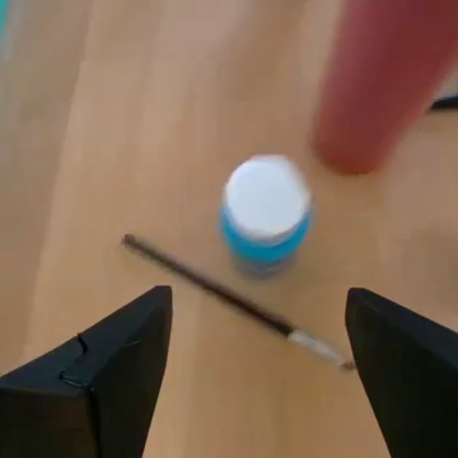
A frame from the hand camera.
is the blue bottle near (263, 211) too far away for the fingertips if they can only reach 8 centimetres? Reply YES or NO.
NO.
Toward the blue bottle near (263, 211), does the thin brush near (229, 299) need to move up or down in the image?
Up.
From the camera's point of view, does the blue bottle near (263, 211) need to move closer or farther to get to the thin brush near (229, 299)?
Farther.
